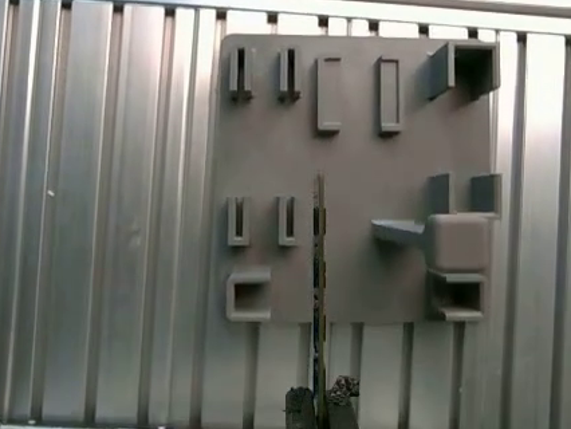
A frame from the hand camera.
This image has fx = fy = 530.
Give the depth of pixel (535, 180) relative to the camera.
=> 41.5cm
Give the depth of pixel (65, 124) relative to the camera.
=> 39.5cm
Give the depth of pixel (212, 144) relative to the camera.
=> 40.2cm
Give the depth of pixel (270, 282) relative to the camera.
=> 40.0cm
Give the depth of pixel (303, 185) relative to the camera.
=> 39.9cm
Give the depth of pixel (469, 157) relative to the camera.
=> 40.5cm
